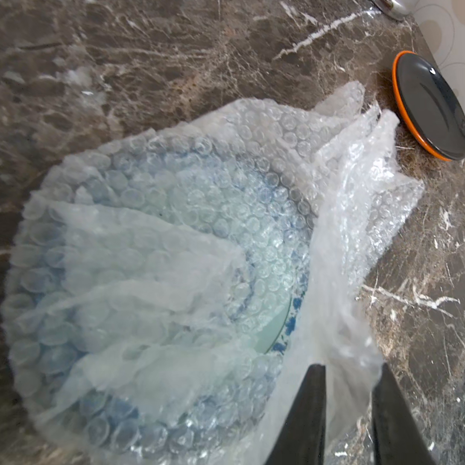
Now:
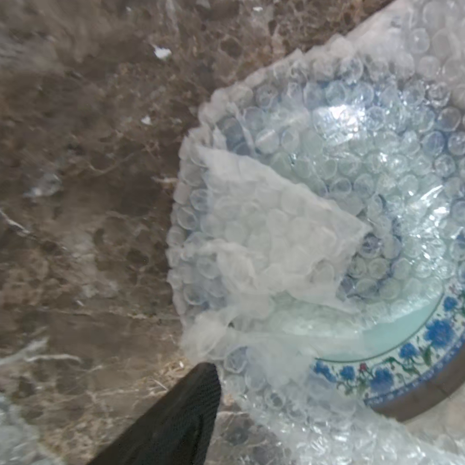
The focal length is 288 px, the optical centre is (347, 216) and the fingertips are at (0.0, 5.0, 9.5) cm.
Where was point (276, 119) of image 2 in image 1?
[138, 180]
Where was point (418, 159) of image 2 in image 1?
[257, 206]
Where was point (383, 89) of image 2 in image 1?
[227, 160]
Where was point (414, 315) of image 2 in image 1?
[276, 319]
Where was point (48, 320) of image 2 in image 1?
out of view
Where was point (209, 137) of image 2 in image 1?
[71, 195]
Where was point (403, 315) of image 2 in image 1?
[268, 322]
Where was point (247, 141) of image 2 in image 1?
[111, 198]
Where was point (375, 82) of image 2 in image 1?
[221, 155]
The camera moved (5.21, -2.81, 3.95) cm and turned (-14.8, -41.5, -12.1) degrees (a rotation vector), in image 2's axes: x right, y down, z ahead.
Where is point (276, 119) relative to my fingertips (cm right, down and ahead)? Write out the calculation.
In image 1: (138, 180)
Lens distortion: small
With the camera's turn undone = (138, 180) rotated by (14.8, 41.5, 12.1) degrees = (387, 94)
Parallax in x = 387 − 276 = 111 px
Pixels from centre = 387 − 347 = 40 px
Depth = (focal length × move right − pixels from centre × move ahead) ÷ parallax = (288 × 5.21 − 40 × 3.95) ÷ 111 = (1500.48 − 158) ÷ 111 = 1342.48 ÷ 111 = 12.1 cm
Right of the camera ≈ -3.0 cm
Down from the camera ≈ -3.9 cm
Offset = (right, down, depth) − fingertips = (-3.0, -3.9, 12.1) − (0.0, 5.0, 9.5) = (-3.0, -8.9, 2.6) cm
Between the fingers? no
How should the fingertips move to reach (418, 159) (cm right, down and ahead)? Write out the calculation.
In image 1: (257, 206)
Lens distortion: small
With the camera's turn undone = (257, 206) rotated by (14.8, 41.5, 12.1) degrees = (491, 127)
Parallax in x = 491 − 418 = 73 px
Pixels from centre = 491 − 347 = 144 px
Depth = (focal length × move right − pixels from centre × move ahead) ÷ parallax = (288 × 5.21 − 144 × 3.95) ÷ 73 = (1500.48 − 568.8) ÷ 73 = 931.68 ÷ 73 = 12.8 cm
Right of the camera = (x − centre x) × depth ÷ focal length = (418 − 347) × 12.8 ÷ 288 = 3.2 cm
Down from the camera = (y − centre y) × depth ÷ focal length = (159 − 216) × 12.8 ÷ 288 = -2.5 cm
Offset = (right, down, depth) − fingertips = (3.2, -2.5, 12.8) − (0.0, 5.0, 9.5) = (3.2, -7.5, 3.3) cm
Between the fingers? no
